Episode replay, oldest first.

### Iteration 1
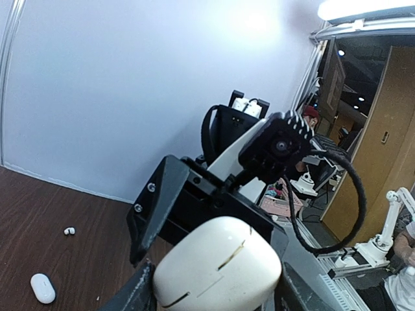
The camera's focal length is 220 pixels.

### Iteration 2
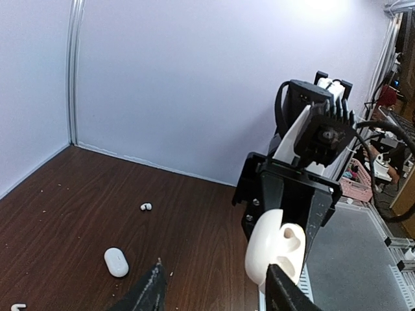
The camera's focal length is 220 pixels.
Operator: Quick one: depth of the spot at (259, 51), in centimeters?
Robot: 57.0 centimeters, roughly.
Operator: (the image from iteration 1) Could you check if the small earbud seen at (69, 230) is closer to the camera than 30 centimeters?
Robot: No
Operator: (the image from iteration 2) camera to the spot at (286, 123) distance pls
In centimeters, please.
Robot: 23.9 centimeters, roughly.
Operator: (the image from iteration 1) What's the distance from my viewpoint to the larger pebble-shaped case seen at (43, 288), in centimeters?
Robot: About 27.1 centimeters.
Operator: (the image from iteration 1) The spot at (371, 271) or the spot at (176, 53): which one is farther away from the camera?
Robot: That's the spot at (371, 271).
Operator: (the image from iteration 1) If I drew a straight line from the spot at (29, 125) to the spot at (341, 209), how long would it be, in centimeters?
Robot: I'd say 324.2 centimeters.
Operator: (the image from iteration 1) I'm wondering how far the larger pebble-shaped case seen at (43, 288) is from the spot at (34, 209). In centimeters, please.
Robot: I get 27.5 centimeters.
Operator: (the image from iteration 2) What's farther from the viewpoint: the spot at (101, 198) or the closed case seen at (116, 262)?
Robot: It would be the spot at (101, 198).
